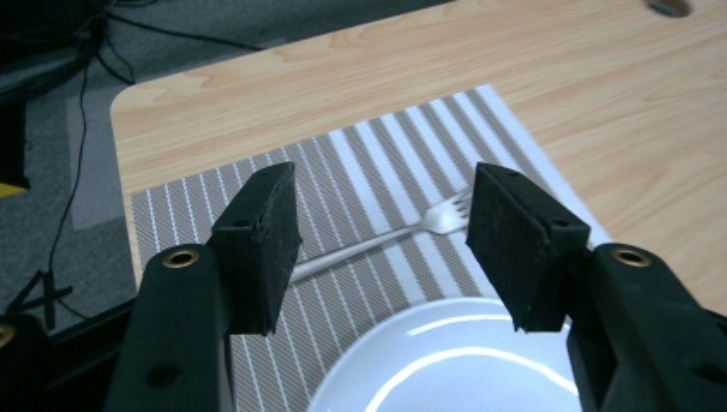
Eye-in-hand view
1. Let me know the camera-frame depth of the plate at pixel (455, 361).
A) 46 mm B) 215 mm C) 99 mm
B)
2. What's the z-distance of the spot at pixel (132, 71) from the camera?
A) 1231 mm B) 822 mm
A)
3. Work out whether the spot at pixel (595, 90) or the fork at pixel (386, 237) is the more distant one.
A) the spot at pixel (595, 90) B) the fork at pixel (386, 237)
A)
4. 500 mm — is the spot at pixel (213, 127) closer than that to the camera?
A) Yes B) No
A)
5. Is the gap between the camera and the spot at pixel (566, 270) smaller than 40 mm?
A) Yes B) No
B)
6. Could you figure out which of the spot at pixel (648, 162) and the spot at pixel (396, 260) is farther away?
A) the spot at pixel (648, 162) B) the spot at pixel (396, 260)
A)
